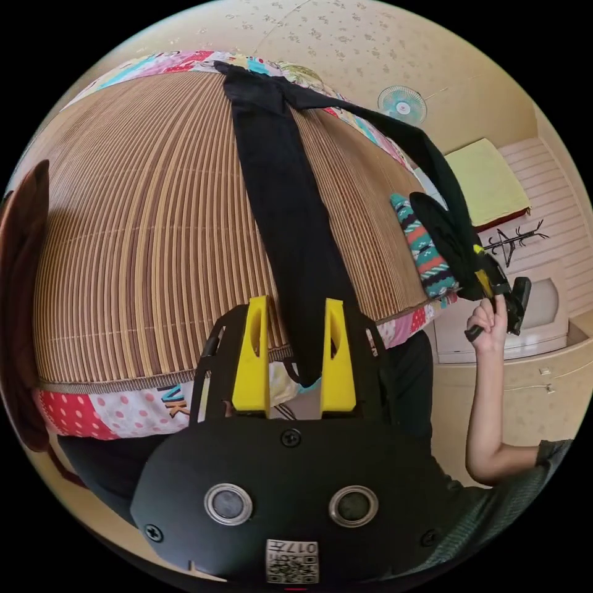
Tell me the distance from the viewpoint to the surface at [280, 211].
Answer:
around 21.9 cm
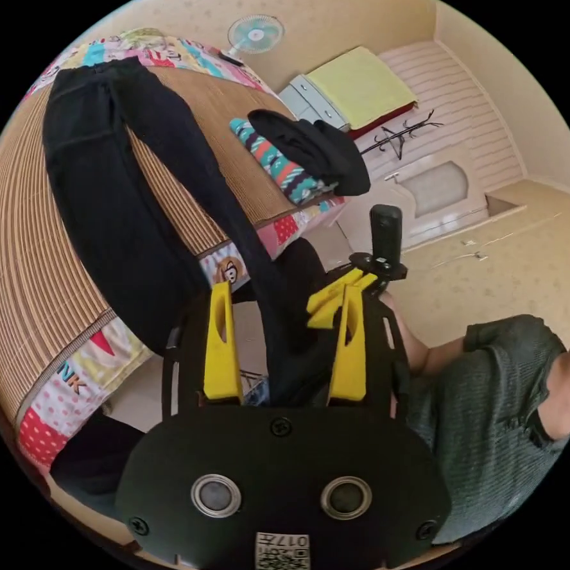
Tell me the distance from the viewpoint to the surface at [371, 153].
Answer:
around 189.1 cm
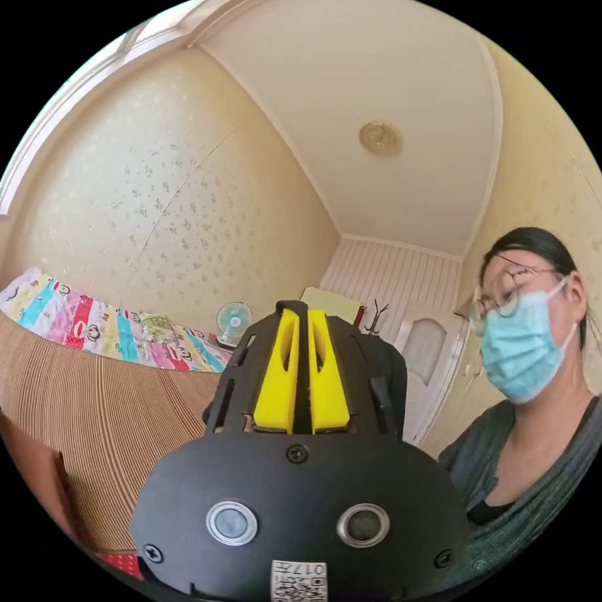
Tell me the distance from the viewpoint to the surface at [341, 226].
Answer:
around 347.2 cm
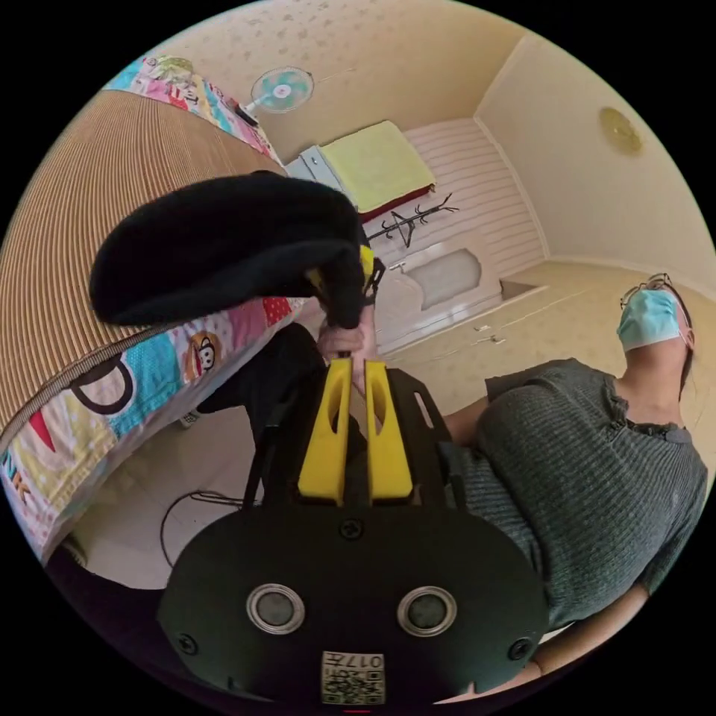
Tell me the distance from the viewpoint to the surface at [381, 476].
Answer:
around 6.6 cm
